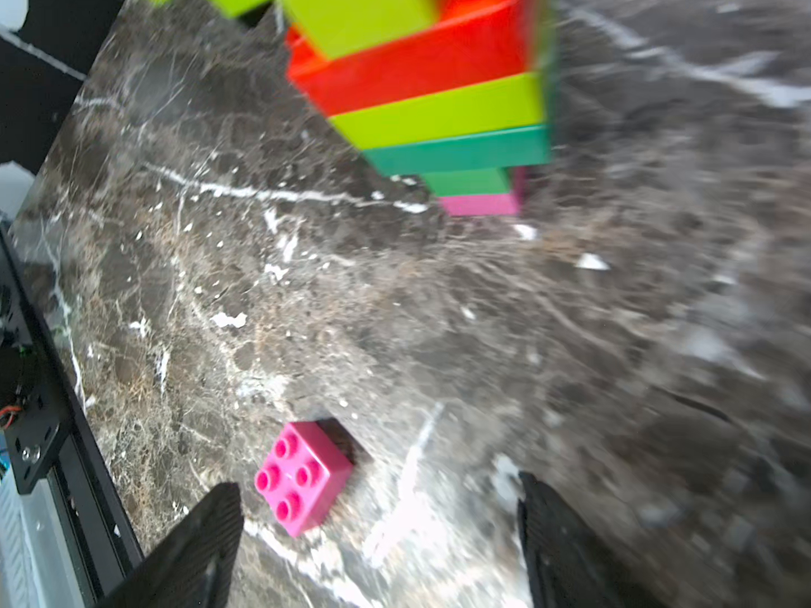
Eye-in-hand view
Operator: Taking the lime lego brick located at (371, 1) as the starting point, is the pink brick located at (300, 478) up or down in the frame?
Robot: down
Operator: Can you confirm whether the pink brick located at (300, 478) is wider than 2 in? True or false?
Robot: false
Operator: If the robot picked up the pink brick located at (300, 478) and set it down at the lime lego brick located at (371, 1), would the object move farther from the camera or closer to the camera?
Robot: closer
